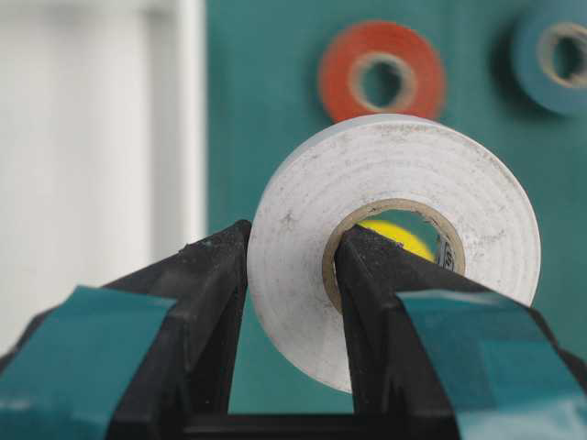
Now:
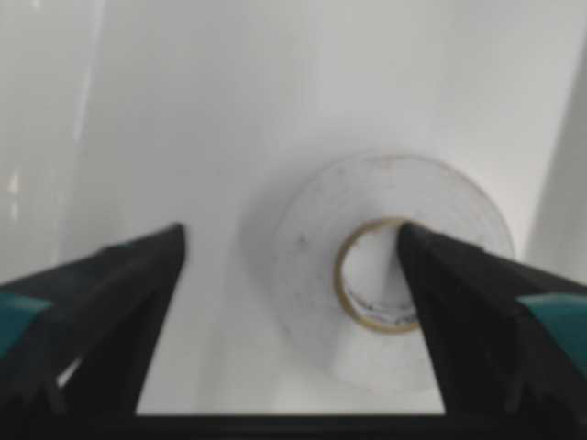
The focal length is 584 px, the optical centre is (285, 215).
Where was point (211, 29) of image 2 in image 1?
out of view
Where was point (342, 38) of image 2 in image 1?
[31, 111]
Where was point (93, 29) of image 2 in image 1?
out of view
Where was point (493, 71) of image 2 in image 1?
[108, 114]
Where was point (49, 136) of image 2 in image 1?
out of view
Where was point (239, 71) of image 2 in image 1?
out of view
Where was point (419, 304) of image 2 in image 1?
on the gripper
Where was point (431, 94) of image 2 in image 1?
[81, 131]
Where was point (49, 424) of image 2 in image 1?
on the gripper
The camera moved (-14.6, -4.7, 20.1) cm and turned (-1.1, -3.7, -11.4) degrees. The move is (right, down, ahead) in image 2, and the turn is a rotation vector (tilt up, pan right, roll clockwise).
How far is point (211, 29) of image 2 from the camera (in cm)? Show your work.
Same point in image 1: out of view, so can't triangulate
Depth ≈ 19.8 cm
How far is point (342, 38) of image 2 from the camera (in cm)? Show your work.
Same point in image 1: (31, 111)
Lens distortion: small
Without the rotation = (31, 111) rotated by (1.1, 3.7, 11.4) degrees = (99, 59)
Disparity in x = 99 - 342 = -243 px
Pixels from centre = 99 - 285 = -186 px
Depth = (focal length · move right - pixels from centre · move ahead) / disparity = (584 · (-14.6) - (-186) · 20.1) / (-243) = (-8526.4 - (-3738.6)) / (-243) = -4787.8 / (-243) = 19.7 cm
